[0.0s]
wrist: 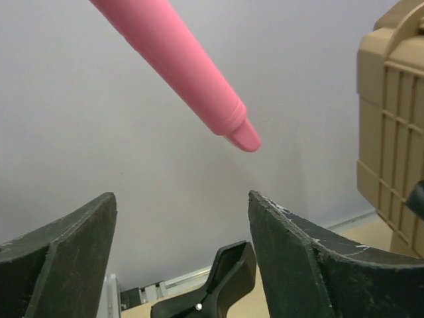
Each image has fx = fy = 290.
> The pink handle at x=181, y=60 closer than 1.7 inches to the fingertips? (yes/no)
No
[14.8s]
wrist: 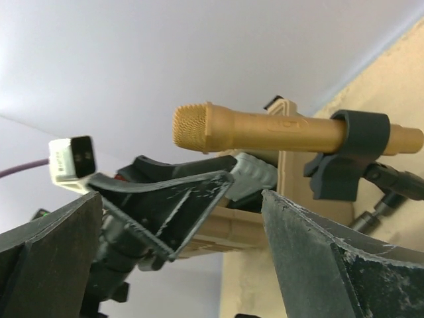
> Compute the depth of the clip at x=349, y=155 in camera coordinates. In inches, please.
10.5
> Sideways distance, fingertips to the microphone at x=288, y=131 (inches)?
right 3.9
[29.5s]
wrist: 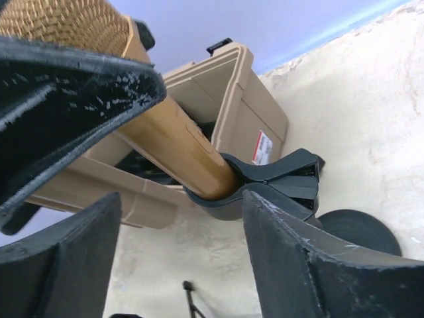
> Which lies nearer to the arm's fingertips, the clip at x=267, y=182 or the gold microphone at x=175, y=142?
gold microphone
